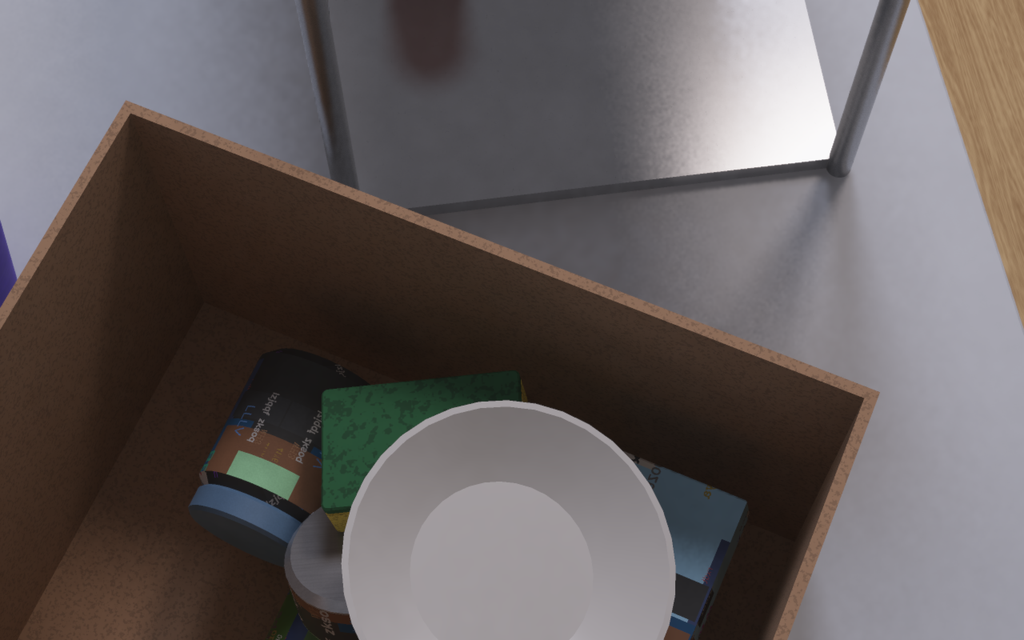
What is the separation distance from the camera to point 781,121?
108.2cm

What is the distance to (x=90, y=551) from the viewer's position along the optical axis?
98.2 centimetres

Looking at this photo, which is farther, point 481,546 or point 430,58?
point 430,58

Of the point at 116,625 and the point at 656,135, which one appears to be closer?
the point at 116,625

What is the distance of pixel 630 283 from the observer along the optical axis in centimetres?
105.1

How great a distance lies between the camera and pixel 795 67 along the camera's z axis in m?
1.098

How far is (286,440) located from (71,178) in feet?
0.935

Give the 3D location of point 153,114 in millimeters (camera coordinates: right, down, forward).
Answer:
(-171, -98, 846)

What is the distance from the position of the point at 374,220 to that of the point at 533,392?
0.526 ft

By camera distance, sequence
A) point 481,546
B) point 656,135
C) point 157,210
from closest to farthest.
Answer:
point 481,546 < point 157,210 < point 656,135

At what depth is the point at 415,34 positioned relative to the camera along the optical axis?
110.9 centimetres

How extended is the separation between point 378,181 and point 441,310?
18.8 cm

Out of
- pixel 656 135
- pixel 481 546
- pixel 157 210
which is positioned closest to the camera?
pixel 481 546

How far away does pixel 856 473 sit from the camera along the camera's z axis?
39.47 inches

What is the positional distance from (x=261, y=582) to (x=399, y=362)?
14.3cm

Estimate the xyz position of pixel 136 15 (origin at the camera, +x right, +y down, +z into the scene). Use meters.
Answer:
(-0.240, -0.194, 1.130)

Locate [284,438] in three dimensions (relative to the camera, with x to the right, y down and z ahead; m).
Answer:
(-0.115, 0.060, 0.893)

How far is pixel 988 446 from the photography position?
1.009m

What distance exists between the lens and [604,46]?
3.624 ft

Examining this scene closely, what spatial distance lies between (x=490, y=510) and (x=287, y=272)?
0.199 meters

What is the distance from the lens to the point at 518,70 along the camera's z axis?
3.601 ft

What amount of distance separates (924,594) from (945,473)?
0.239 feet
